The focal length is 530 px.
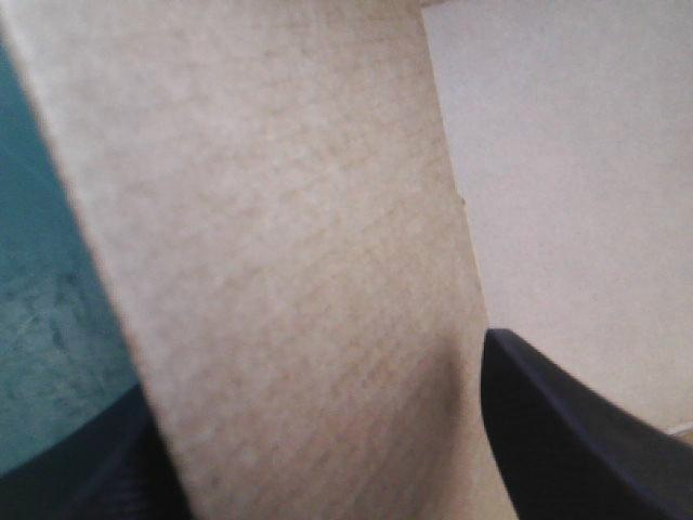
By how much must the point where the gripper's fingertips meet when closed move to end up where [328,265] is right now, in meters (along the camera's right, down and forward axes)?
(-0.004, -0.026, -0.029)

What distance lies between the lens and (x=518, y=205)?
0.554ft

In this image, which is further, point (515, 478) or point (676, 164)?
point (676, 164)

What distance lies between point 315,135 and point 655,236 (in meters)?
0.136

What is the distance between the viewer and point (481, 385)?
4.65 inches

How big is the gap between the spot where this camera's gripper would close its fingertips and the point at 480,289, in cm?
6.5

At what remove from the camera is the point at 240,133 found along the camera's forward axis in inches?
3.00

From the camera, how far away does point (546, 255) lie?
0.173 m

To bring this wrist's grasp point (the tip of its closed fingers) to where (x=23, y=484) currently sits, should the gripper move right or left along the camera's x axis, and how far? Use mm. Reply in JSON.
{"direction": "left", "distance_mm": 41}

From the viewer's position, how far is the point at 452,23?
156 mm

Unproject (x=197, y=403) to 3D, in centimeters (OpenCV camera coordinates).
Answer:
(-1.8, 2.1, 6.6)

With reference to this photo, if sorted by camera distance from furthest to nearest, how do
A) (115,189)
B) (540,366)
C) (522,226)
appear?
(522,226), (540,366), (115,189)

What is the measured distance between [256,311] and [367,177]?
43mm

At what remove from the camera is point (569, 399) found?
0.282 ft

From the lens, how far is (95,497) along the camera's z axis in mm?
65

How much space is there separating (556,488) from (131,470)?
2.49 inches

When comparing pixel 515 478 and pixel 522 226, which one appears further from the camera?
pixel 522 226

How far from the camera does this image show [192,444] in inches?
2.55

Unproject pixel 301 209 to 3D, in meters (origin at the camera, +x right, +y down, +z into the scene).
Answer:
(-0.007, -0.004, 0.087)

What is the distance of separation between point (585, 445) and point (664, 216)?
12.8 centimetres

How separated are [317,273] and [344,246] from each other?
10 mm

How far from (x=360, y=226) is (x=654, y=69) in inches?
4.74

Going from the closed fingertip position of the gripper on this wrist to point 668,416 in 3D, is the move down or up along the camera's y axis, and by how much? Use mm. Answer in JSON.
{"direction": "down", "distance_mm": 33}

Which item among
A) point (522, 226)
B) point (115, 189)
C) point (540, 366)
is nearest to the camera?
point (115, 189)

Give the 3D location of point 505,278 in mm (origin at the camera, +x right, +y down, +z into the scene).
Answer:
(52, 15, 173)

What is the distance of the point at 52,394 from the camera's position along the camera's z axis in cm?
16.3
